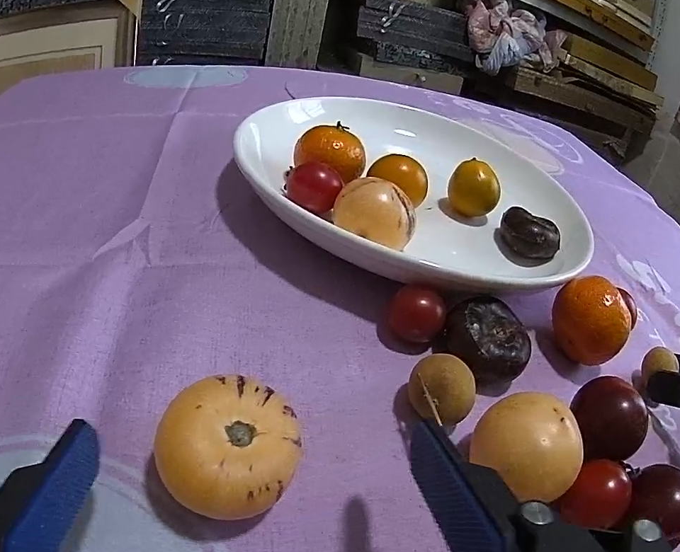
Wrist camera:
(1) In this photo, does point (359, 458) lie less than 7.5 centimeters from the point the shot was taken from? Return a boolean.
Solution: False
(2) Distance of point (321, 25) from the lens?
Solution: Approx. 119.5 centimeters.
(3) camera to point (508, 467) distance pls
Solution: Approx. 13.2 centimeters.
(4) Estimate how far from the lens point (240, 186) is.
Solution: Approx. 29.1 centimeters.
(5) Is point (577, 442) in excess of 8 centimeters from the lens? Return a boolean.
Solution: True
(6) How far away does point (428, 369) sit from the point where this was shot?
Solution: Approx. 16.4 centimeters.
